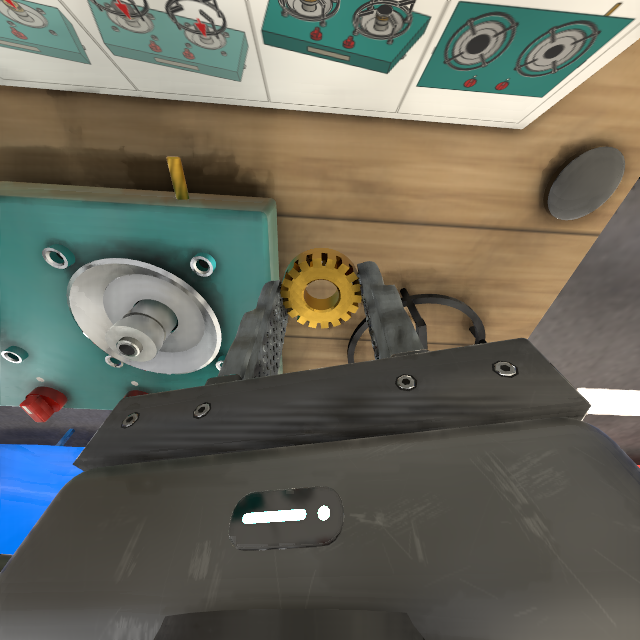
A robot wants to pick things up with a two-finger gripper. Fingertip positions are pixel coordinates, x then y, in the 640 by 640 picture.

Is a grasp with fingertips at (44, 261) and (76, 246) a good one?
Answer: Yes

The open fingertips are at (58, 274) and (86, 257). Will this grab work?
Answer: No

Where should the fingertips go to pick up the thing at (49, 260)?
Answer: [[45, 264], [77, 245]]

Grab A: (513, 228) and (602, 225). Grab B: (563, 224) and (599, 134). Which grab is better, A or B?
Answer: B

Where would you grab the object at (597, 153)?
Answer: [[546, 228], [612, 130]]

